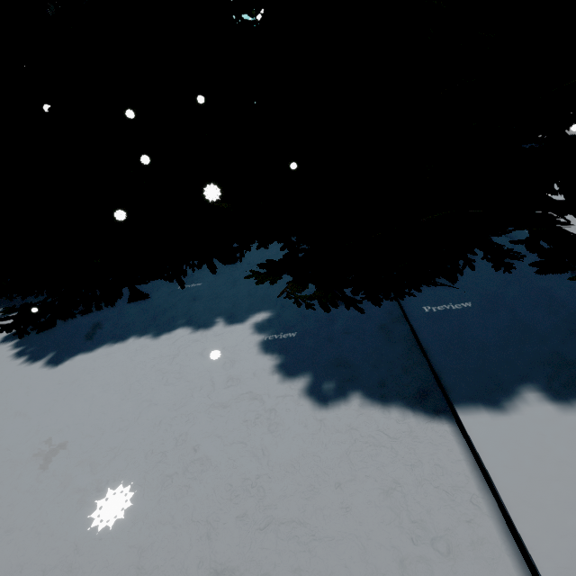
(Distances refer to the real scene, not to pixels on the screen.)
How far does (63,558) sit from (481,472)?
11.9 feet

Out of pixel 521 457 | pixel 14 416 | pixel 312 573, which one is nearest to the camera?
pixel 312 573

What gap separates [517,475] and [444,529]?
2.29 ft

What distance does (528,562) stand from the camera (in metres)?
1.85

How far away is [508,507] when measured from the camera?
2041 mm

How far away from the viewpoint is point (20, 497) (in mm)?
3061

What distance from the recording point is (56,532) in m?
2.68

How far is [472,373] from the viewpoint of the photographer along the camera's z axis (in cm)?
305

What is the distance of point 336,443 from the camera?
9.37 feet

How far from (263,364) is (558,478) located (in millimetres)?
3069

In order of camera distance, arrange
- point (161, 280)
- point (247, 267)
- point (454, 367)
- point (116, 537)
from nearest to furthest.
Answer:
point (116, 537) < point (454, 367) < point (247, 267) < point (161, 280)

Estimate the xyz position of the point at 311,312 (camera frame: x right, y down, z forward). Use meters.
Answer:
(0.42, 0.43, 5.02)

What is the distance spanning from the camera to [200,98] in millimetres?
4812

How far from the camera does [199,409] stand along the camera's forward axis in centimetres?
359

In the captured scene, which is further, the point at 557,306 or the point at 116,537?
the point at 557,306

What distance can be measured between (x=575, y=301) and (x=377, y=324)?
96.9 inches

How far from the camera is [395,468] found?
2545 millimetres

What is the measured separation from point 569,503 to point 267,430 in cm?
246

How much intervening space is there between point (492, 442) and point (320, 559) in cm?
167

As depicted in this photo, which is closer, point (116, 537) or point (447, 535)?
point (447, 535)

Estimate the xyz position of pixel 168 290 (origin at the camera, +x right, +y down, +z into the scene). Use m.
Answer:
(-3.03, 0.06, 7.32)

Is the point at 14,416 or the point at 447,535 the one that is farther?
the point at 14,416

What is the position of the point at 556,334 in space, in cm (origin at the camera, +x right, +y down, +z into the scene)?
(308, 53, 330)
